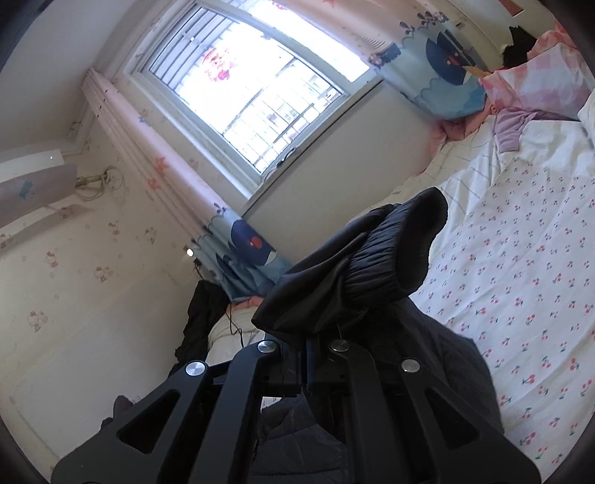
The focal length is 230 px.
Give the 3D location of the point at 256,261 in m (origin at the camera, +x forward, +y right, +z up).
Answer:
(1.077, -0.186, -0.088)

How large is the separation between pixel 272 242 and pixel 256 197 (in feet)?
0.775

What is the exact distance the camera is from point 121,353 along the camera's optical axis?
79.5cm

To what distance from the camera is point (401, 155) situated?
2.971ft

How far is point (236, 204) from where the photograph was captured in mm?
1136

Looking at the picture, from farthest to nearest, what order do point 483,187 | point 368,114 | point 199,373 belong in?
point 368,114 → point 483,187 → point 199,373

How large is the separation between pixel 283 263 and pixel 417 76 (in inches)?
41.35

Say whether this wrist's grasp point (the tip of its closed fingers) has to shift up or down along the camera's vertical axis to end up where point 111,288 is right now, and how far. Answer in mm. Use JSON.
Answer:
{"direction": "down", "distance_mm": 221}

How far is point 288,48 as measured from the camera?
2.976 feet

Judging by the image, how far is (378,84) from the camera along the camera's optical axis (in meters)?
0.801

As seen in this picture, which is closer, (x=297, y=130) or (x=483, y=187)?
(x=483, y=187)

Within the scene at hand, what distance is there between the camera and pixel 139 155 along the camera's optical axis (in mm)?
973

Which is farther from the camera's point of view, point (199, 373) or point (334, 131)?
point (334, 131)

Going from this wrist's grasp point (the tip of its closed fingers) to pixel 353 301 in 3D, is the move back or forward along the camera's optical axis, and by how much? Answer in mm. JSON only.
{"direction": "back", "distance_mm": 48}

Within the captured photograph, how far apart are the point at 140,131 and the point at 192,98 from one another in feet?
1.492

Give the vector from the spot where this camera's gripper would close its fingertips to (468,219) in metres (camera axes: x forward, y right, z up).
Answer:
(0.281, 0.391, 0.091)

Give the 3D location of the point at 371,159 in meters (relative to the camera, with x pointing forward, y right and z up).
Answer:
(0.942, 0.341, 0.373)

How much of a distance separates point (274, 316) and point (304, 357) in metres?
0.022

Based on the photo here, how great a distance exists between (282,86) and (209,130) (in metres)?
0.506

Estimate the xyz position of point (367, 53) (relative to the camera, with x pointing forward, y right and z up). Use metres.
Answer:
(0.650, 0.288, 0.757)

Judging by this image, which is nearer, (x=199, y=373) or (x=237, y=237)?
(x=199, y=373)

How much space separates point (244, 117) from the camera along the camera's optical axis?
3.852 ft

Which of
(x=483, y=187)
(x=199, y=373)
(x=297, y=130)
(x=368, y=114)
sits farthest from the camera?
(x=297, y=130)

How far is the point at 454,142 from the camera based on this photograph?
25.77 inches

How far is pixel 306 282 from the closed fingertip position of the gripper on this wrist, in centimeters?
4.5

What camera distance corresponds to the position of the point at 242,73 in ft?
3.463

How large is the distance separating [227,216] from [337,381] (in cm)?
104.6
